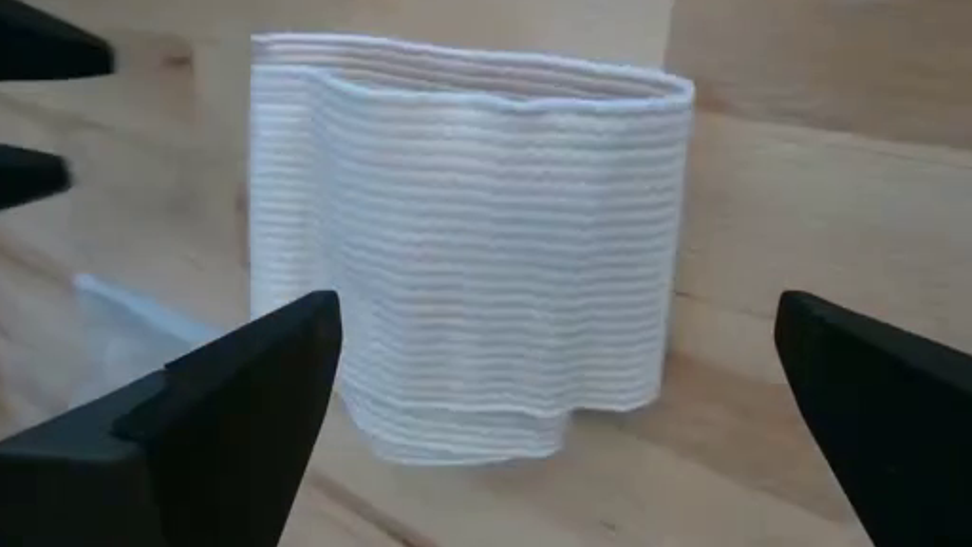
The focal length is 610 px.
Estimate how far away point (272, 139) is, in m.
0.160
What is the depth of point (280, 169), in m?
0.159
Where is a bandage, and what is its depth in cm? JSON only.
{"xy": [467, 238], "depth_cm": 13.0}
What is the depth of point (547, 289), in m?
0.132
